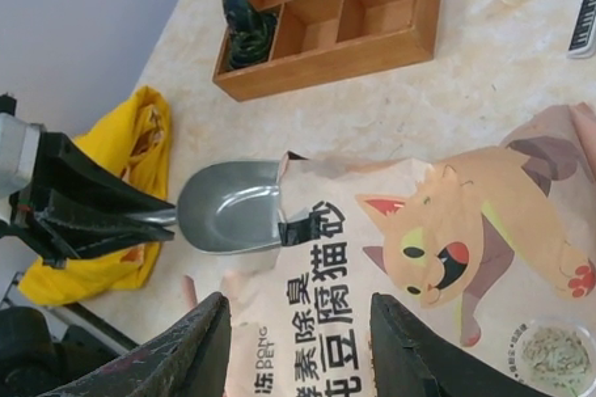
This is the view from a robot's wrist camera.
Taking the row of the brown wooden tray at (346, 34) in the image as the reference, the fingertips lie below it.
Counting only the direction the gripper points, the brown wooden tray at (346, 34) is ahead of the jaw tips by 421 mm.
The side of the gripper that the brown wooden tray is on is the right.
